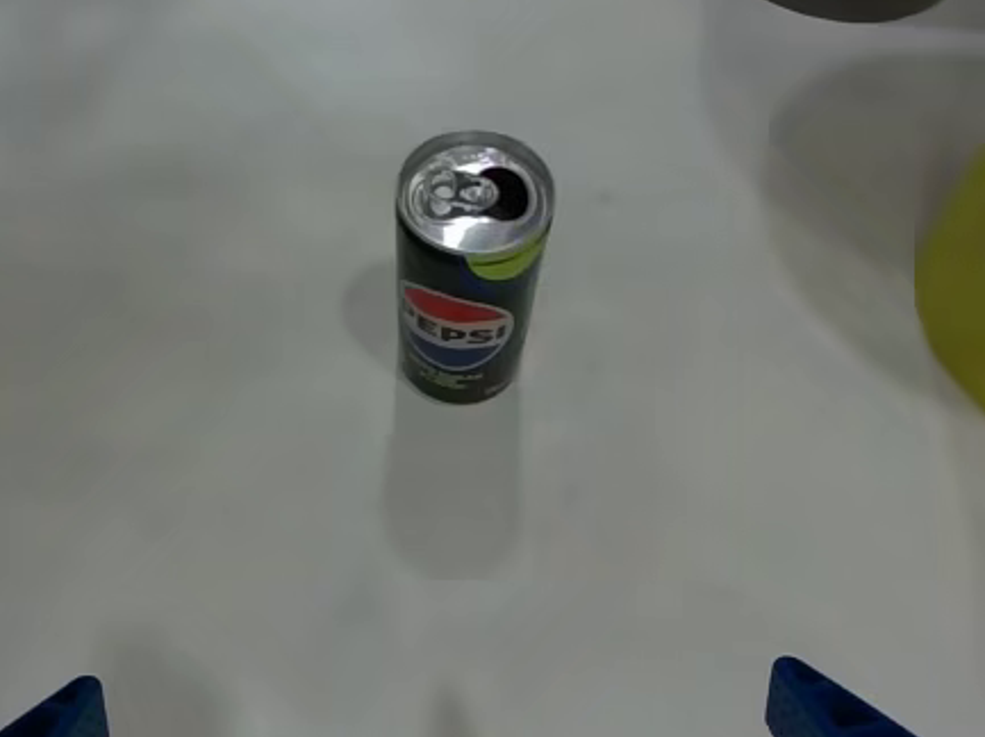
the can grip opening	4.6 centimeters
